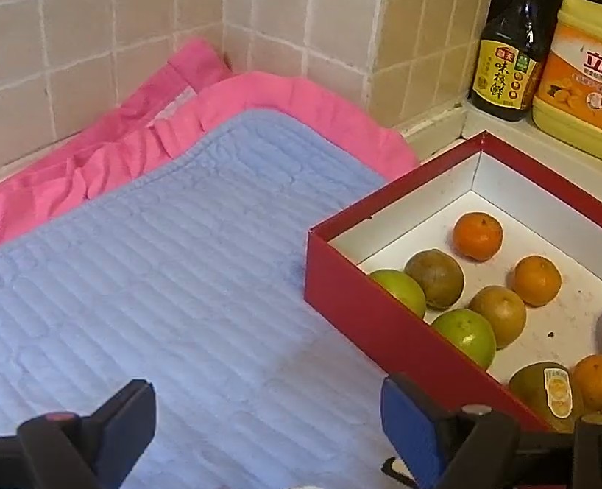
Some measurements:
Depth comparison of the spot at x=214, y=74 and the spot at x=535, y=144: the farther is the spot at x=535, y=144.
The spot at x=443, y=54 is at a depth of 582 mm.
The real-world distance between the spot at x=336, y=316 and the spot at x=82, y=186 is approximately 250 mm.
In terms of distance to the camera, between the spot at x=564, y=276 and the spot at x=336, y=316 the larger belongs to the spot at x=564, y=276.
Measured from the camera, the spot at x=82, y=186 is 453 mm away.
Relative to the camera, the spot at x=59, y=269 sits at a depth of 388 mm.
